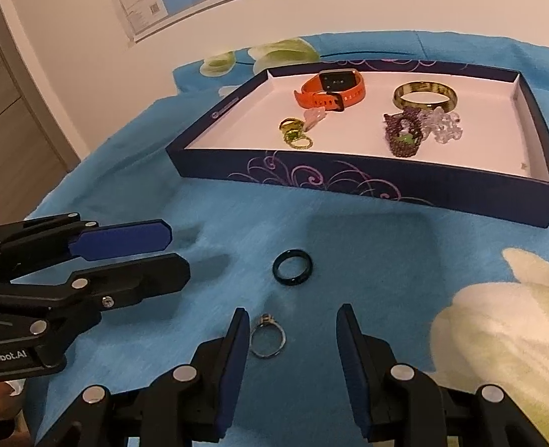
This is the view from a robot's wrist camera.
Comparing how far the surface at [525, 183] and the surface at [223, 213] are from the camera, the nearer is the surface at [525, 183].
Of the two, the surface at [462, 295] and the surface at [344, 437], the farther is the surface at [462, 295].
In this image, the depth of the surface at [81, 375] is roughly 152 mm.
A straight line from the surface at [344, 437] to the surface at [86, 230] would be 163 mm long.
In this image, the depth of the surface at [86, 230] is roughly 148 mm.
